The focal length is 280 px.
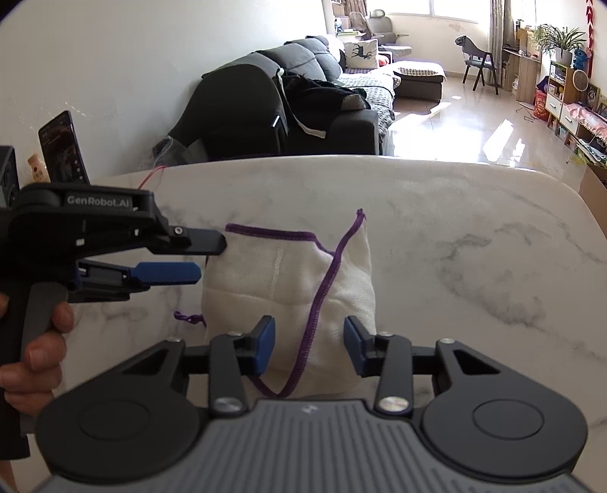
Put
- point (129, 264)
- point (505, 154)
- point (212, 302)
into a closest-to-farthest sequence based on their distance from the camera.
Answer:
1. point (212, 302)
2. point (129, 264)
3. point (505, 154)

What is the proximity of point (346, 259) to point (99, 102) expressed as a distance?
1003mm

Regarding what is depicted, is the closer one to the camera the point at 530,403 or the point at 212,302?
the point at 530,403

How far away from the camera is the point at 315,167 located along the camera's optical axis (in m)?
0.357

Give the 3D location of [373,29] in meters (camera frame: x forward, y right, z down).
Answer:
(2.995, 0.850, -3.168)

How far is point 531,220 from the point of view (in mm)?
234

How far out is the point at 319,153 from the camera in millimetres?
1034

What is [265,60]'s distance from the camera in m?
1.287

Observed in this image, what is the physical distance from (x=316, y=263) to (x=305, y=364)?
62 millimetres

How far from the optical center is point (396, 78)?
2.192 meters

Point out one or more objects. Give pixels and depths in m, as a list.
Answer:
- smooth marble table (455, 228): 0.245 m

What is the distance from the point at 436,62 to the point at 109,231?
4439 mm

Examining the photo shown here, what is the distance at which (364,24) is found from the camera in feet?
9.629

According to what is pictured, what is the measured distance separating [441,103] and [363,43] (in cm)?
101.1

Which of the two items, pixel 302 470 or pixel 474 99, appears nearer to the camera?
pixel 302 470

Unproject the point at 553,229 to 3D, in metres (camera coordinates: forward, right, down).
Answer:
(0.220, 0.258, -0.025)

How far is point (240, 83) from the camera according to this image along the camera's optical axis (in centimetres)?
87.1

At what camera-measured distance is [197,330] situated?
0.694 feet
